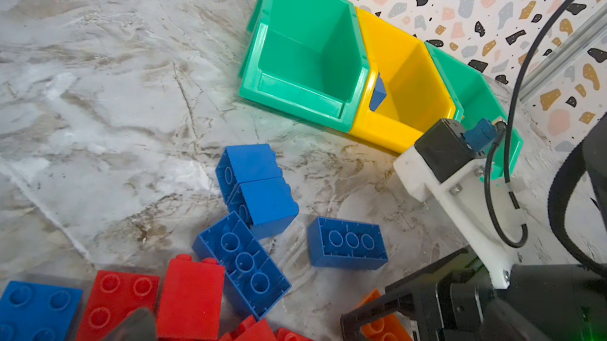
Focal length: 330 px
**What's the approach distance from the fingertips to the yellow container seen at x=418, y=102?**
Roughly 35.1cm ahead of the tips.

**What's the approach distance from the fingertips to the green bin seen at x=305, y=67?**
Roughly 35.8cm ahead of the tips.

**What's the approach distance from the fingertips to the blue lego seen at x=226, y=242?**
Roughly 10.5cm ahead of the tips.

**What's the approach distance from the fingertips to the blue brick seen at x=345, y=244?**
Roughly 13.5cm ahead of the tips.

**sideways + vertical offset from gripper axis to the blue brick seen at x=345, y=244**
To center the blue brick seen at x=345, y=244 on the tool axis, the gripper moves 2.1cm to the right and 10.3cm down.

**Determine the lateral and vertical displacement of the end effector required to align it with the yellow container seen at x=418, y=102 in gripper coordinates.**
The sideways and vertical offset from the gripper's axis to the yellow container seen at x=418, y=102 is 13.3cm to the right and 7.7cm down.

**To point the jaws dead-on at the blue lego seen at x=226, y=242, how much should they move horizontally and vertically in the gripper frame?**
Aligning the claw with the blue lego seen at x=226, y=242 in the gripper's own frame takes 6.1cm to the left and 7.2cm down.

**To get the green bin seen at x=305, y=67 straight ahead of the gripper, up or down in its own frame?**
To aim directly at the green bin seen at x=305, y=67, the end effector must shift, in its own frame, down.

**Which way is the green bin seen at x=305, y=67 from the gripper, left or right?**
My answer: left.

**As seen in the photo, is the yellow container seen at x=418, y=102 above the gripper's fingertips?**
Yes.

